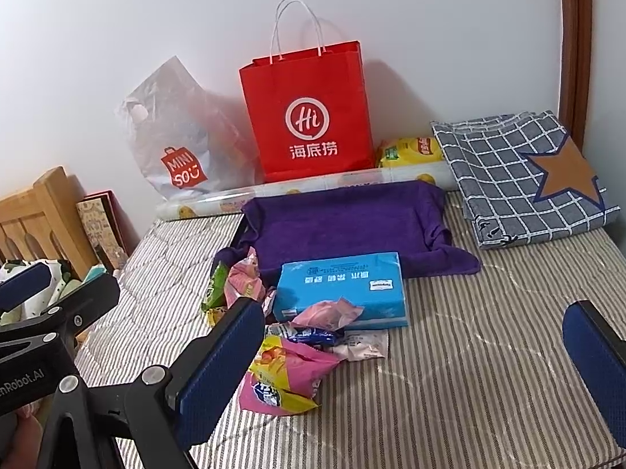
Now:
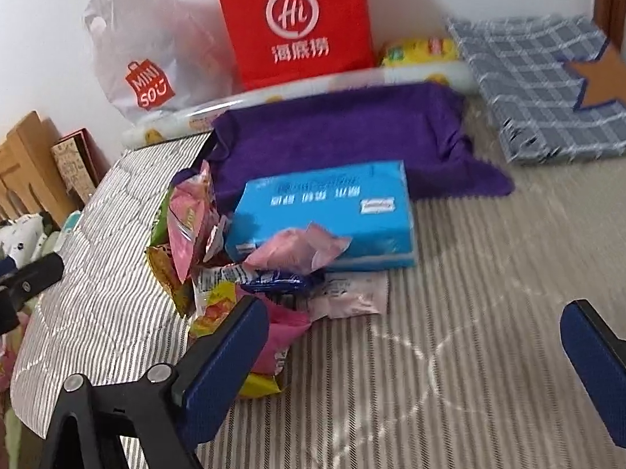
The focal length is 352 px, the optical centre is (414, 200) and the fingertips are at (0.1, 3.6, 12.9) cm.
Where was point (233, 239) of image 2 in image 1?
[278, 306]
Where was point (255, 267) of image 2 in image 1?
[297, 326]
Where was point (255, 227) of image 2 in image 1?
[296, 298]
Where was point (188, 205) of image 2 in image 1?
[246, 282]
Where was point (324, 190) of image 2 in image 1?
[344, 274]
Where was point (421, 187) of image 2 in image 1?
[411, 270]
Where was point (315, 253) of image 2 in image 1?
[341, 317]
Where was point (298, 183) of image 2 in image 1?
[324, 268]
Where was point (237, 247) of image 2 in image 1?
[282, 311]
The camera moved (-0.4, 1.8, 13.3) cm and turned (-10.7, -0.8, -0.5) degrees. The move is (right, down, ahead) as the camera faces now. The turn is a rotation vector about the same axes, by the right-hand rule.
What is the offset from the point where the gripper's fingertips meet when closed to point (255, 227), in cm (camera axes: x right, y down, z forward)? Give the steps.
Match in image 1: (296, 298)
Lens distortion: small
With the camera's turn undone = (296, 298) rotated by (10.7, 0.8, 0.5) degrees = (305, 229)
Parallax in x = 305 - 255 = 50 px
Pixels from centre = 305 - 414 = -109 px
Depth = (focal length * move right - pixels from centre * move ahead) / parallax = (352 * (-0.4) - (-109) * 13.3) / 50 = (-140.8 - (-1449.7)) / 50 = 1308.9 / 50 = 26.2 cm
Right of the camera: about -12.7 cm
Down from the camera: about 2.1 cm
From the fingertips = (right, down, depth) - fingertips = (-12.7, 2.1, 26.2) - (0.1, 3.6, 12.9) = (-12.8, -1.5, 13.3) cm
Between the fingers? no
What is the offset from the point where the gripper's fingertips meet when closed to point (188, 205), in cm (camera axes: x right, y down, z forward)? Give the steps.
Match in image 1: (246, 282)
Lens distortion: too large to triangulate
Depth by eye: about 24.0 cm
Right of the camera: about -18.1 cm
Down from the camera: about 0.4 cm
From the fingertips = (right, down, depth) - fingertips = (-18.1, 0.4, 24.0) - (0.1, 3.6, 12.9) = (-18.2, -3.2, 11.1) cm
Between the fingers? no
